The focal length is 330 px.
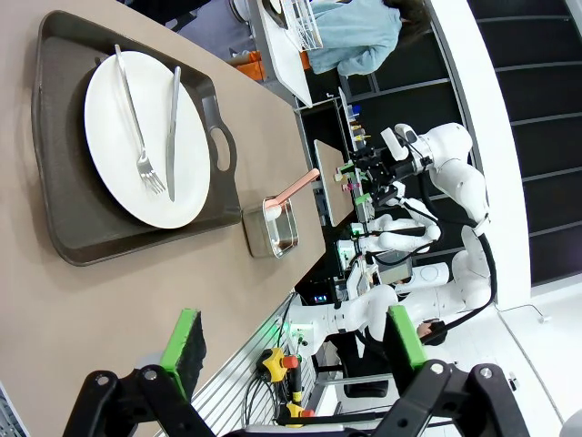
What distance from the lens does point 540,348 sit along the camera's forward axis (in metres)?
2.815

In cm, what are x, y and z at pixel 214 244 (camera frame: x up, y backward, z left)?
(-3.5, -54.8, 12.7)

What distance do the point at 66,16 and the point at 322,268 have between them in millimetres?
2016

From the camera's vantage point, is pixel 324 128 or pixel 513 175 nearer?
pixel 513 175

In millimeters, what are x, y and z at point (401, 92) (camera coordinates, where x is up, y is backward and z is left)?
(1993, -4579, -1701)

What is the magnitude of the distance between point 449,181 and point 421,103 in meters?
4.447

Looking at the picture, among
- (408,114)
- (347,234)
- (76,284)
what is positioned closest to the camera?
(76,284)

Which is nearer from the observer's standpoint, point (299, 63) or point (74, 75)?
point (74, 75)

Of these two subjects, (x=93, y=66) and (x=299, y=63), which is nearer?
(x=93, y=66)

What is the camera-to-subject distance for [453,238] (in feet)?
15.223

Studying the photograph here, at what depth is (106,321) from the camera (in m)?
0.308

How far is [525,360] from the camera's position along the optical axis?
108.98 inches

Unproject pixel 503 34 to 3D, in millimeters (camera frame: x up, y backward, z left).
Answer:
(2805, -3597, -3167)

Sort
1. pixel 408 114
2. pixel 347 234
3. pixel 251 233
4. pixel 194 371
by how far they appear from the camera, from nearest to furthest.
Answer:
1. pixel 194 371
2. pixel 251 233
3. pixel 347 234
4. pixel 408 114

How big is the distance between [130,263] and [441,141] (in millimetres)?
710

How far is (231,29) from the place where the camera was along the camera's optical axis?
2.848 metres

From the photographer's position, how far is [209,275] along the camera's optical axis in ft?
1.693

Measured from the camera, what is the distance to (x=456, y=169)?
28.24 inches

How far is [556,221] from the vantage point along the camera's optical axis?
12.723 ft

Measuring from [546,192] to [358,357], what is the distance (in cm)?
392.6

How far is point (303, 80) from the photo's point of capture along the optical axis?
162.5 cm

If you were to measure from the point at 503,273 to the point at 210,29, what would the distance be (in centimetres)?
482.2

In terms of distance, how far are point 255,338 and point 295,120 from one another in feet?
2.622
